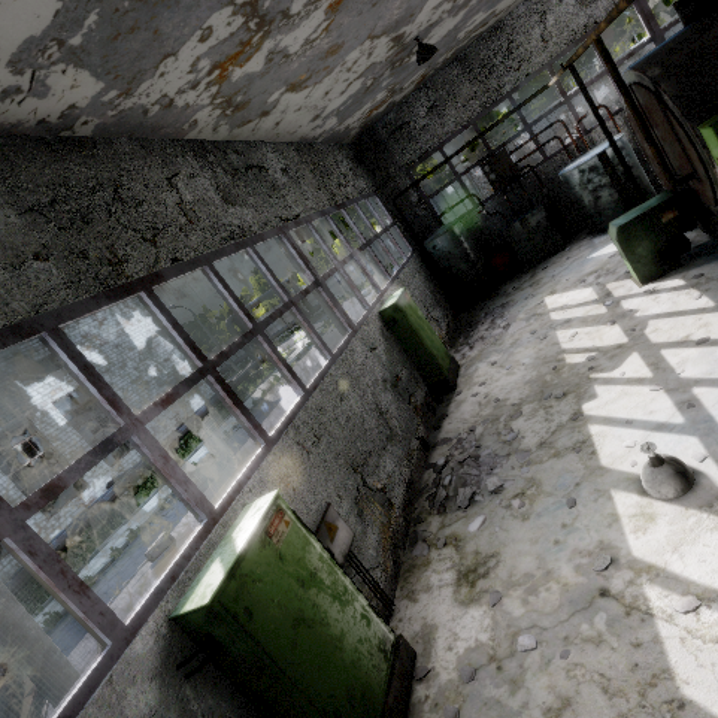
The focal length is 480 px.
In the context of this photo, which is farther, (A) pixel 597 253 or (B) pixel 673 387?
(A) pixel 597 253

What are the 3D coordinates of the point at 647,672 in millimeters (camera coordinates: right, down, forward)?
(2274, 2465, 3778)

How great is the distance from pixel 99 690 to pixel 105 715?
0.52 ft

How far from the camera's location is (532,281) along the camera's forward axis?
14.5 meters

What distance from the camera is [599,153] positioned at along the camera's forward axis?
1314 centimetres

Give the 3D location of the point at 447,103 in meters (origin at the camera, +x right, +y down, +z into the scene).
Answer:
(2.89, -8.34, 15.31)

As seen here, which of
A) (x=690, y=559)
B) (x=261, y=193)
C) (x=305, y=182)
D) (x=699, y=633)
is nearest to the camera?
(x=699, y=633)

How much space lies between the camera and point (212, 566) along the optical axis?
4.20 m

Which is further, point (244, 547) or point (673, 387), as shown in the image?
point (673, 387)

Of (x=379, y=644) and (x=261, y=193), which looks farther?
(x=261, y=193)

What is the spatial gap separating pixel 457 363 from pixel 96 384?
9166mm

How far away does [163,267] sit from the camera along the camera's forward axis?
578cm

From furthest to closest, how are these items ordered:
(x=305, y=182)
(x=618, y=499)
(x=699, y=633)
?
(x=305, y=182)
(x=618, y=499)
(x=699, y=633)

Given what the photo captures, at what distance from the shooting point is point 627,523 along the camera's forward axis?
5.04 m

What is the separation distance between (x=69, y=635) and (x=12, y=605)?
7.50 m

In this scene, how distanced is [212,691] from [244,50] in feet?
23.5

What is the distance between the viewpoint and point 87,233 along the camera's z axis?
5.08 metres

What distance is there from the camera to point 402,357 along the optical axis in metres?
10.7

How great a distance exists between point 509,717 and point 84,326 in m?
35.2

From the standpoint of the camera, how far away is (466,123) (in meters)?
15.4

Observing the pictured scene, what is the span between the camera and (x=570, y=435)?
6.91 metres

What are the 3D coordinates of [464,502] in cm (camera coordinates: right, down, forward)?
(156, 209, 701)

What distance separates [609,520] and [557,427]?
7.21 ft
